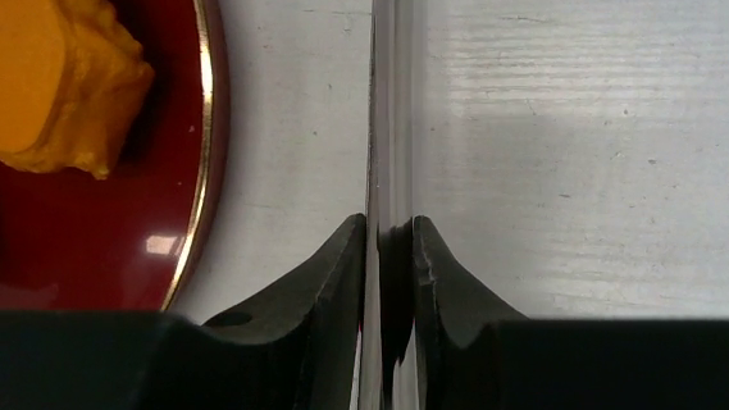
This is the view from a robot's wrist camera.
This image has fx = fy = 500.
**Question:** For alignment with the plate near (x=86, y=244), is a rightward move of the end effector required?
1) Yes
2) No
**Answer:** 2)

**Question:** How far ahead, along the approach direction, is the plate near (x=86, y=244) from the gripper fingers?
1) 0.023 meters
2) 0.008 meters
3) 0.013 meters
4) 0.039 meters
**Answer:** 1)

